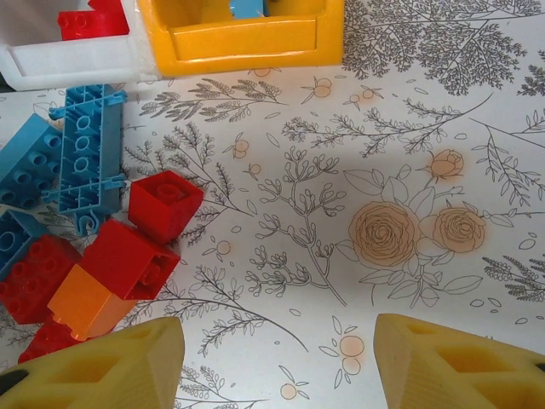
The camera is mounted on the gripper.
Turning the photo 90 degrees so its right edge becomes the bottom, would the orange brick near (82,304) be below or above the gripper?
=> above
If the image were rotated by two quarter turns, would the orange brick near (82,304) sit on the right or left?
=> right
